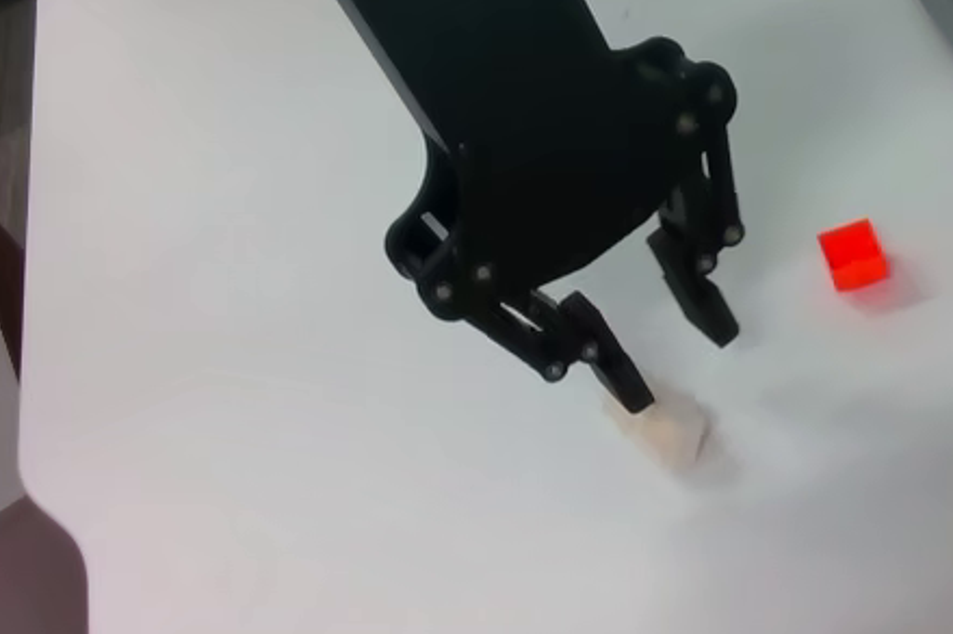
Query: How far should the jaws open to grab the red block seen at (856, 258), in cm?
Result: Approximately 1.6 cm.
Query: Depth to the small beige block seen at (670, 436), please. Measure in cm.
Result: Depth: 34.6 cm.
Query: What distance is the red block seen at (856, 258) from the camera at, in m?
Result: About 0.368 m from the camera.
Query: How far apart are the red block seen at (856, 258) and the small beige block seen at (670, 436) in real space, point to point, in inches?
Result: I'd say 2.9 in.
